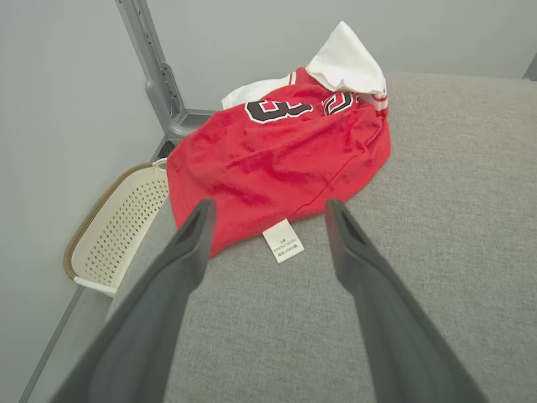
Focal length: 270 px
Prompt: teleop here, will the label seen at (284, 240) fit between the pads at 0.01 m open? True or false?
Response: false

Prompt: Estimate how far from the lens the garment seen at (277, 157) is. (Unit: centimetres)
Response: 26.5 cm from the camera.

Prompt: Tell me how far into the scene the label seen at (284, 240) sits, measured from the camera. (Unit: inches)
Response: Approximately 9.5 in.

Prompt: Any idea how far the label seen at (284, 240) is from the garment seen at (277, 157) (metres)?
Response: I'd say 0.081 m.

